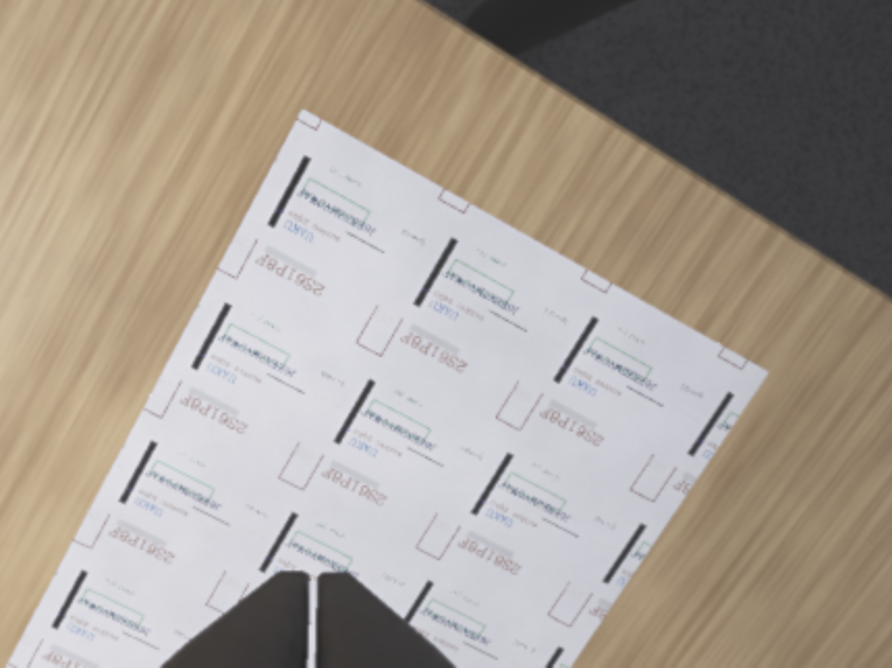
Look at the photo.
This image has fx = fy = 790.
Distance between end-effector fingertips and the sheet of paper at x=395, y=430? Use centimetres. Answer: 19.2cm.
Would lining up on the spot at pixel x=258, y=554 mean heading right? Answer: No.
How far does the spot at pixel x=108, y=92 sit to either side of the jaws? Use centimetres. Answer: Left by 7.7cm.
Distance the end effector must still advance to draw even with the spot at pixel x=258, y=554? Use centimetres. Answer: 18.6cm.
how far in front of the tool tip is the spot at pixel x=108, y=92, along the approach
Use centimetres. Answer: 18.6cm.
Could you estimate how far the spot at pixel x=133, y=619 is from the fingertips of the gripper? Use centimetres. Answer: 23.5cm.
